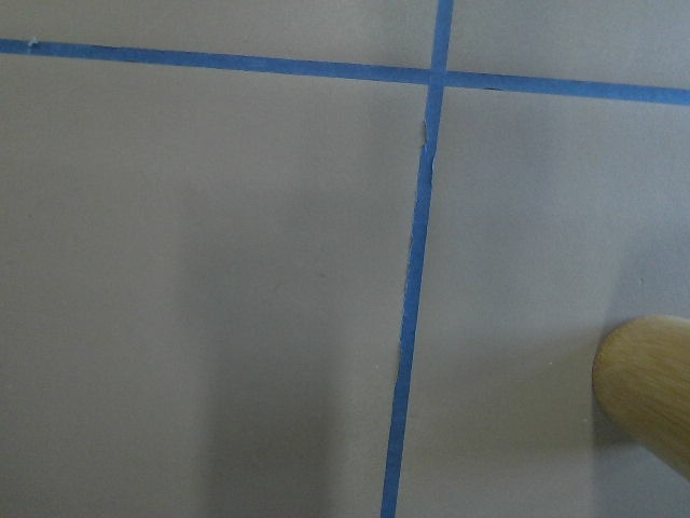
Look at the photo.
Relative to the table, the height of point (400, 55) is 0.0 centimeters.
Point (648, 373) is 6.1 centimeters above the table.
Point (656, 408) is 7.7 centimeters above the table.
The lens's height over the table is 33.6 centimeters.
